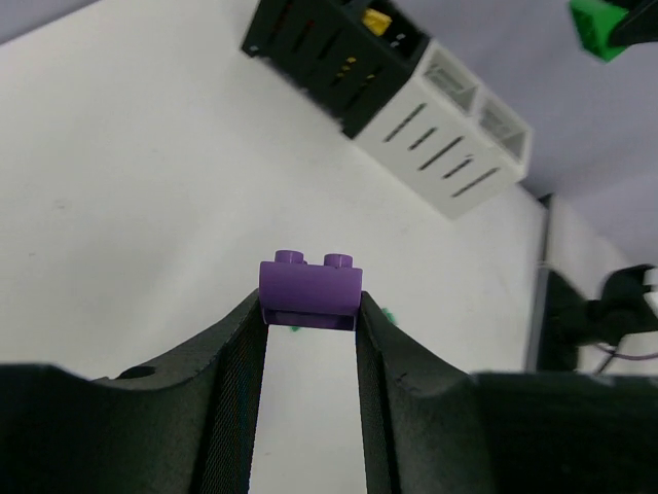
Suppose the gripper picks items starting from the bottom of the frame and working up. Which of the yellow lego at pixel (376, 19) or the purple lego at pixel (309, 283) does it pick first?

the purple lego

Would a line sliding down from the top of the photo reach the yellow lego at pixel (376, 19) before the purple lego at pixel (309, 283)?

yes

